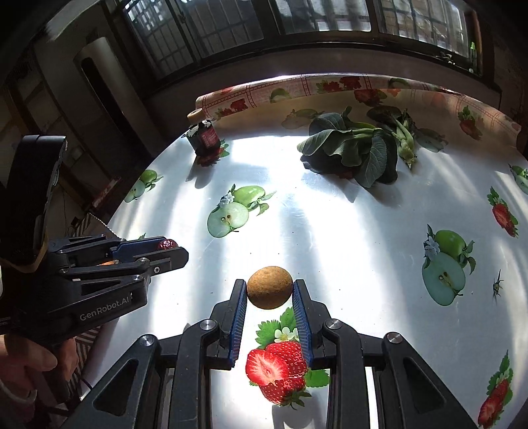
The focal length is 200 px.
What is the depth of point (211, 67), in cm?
102.4
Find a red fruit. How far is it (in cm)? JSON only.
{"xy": [264, 368], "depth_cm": 15.2}
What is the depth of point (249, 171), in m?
0.31
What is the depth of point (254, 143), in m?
0.36
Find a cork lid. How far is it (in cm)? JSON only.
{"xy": [195, 116], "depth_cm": 32.1}
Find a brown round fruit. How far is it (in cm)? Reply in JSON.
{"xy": [270, 286], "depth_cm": 11.2}
